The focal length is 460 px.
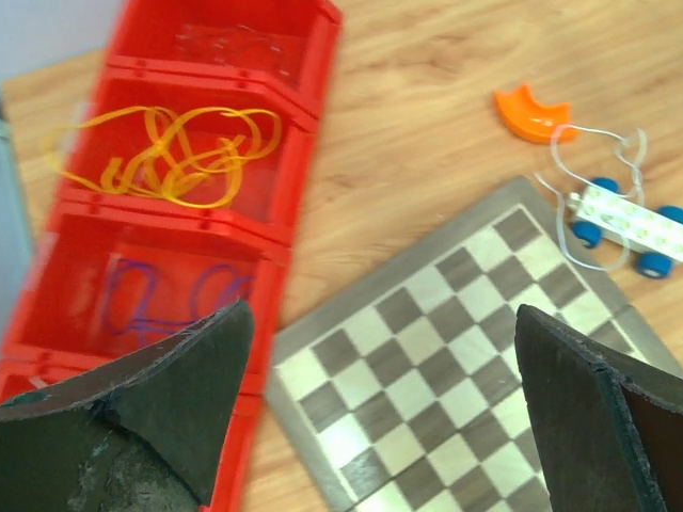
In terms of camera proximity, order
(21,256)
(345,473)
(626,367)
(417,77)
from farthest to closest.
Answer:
(21,256) → (417,77) → (345,473) → (626,367)

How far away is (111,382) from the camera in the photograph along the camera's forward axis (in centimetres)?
8.6

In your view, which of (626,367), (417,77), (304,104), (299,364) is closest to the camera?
(626,367)

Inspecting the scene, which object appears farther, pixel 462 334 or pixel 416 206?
pixel 416 206

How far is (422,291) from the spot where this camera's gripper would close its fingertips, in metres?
0.238

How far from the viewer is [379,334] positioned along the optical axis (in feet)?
1.229

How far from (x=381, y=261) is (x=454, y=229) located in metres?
0.071

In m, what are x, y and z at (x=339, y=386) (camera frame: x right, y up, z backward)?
(-0.001, -0.104, -0.367)

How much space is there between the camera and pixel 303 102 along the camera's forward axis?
1.339 feet

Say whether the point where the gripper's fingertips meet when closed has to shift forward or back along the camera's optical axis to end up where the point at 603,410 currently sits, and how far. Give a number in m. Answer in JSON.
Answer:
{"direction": "back", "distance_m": 0.064}

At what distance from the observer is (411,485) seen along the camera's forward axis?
1.121 feet

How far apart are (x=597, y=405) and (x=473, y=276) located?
29.7 centimetres

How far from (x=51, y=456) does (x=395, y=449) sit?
0.321 meters

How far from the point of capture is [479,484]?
0.336 meters

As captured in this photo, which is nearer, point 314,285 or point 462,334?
point 462,334

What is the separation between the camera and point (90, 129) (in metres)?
0.390

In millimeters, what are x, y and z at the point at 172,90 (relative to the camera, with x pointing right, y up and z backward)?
(-140, 139, -400)

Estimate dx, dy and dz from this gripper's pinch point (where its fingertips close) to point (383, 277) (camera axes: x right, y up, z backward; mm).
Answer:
(23, 0, -238)

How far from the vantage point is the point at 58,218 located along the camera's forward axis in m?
0.372

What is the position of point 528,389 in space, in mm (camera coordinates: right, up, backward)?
(55, -39, -130)

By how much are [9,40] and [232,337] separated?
49.8 centimetres

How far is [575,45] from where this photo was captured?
0.451 metres

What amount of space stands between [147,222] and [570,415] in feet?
1.096

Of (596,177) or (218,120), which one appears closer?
(596,177)

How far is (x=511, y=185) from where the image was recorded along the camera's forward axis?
39.6cm

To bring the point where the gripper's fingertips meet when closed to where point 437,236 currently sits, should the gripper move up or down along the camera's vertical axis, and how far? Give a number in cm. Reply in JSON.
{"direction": "up", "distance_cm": 3.6}

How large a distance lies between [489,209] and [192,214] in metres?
0.242
